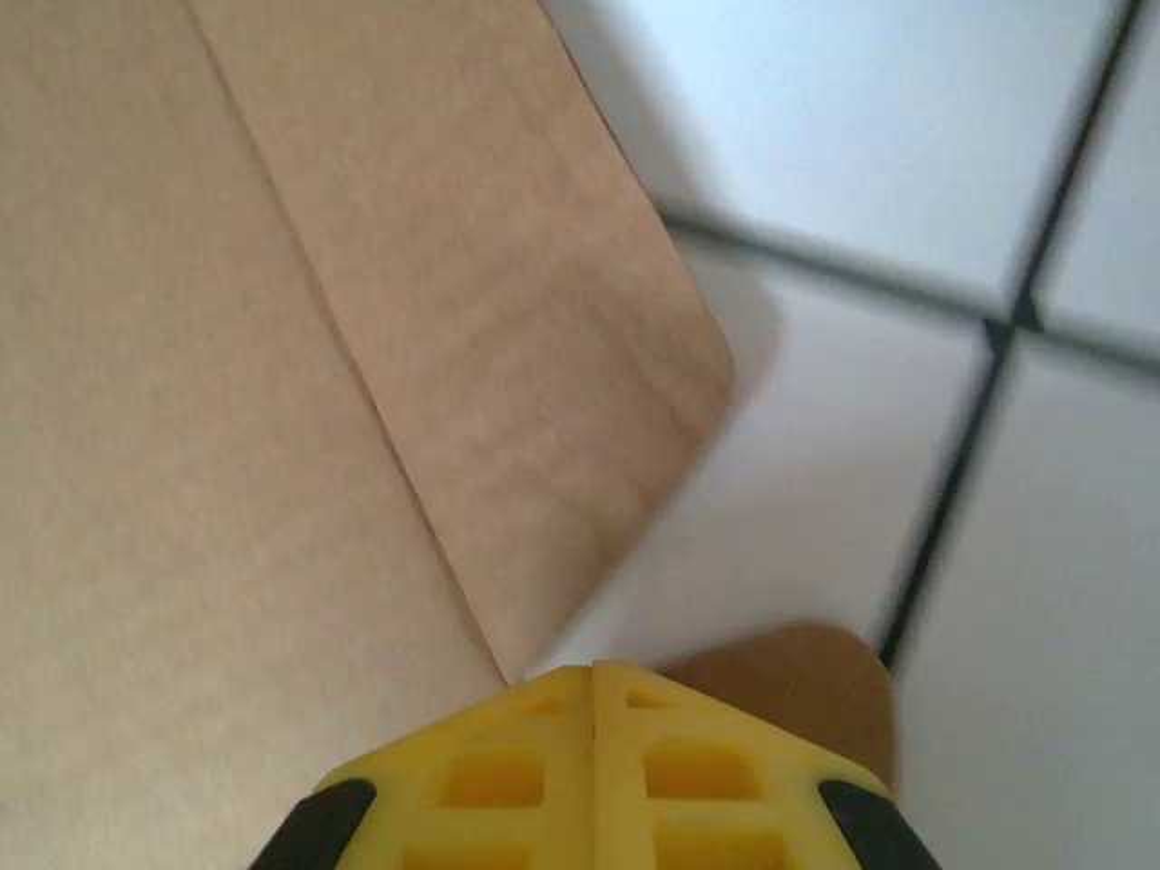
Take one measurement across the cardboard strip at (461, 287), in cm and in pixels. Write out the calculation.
Physical size ≈ 4.8 cm
Endpoints: (346, 342), (646, 199)
Apparent size = √((646 − 346)² + (342 − 199)²) = 332 px
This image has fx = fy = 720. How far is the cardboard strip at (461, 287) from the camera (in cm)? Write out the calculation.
Distance from the camera = focal length × physical size ÷ apparent size = 720 × 4.8 ÷ 332 = 10.4 cm
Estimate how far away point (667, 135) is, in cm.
9.8
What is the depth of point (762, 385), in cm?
9.4
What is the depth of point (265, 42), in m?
0.11
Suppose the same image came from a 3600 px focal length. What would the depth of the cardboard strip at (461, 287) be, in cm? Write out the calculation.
Distance from the camera = focal length × physical size ÷ apparent size = 3600 × 4.8 ÷ 332 = 52.0 cm
